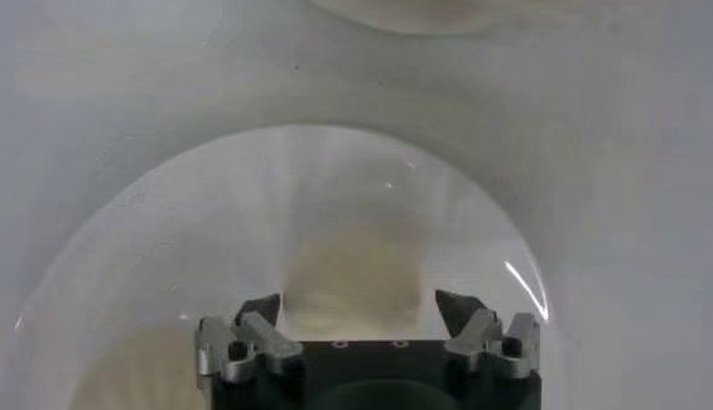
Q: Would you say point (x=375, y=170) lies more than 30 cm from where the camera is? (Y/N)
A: N
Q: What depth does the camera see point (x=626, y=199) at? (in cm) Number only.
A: 30.6
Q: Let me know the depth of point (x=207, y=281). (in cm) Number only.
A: 22.7
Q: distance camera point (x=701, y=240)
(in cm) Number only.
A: 32.4
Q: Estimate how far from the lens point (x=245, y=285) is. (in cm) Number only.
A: 23.3
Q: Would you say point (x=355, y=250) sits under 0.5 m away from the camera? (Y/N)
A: Y
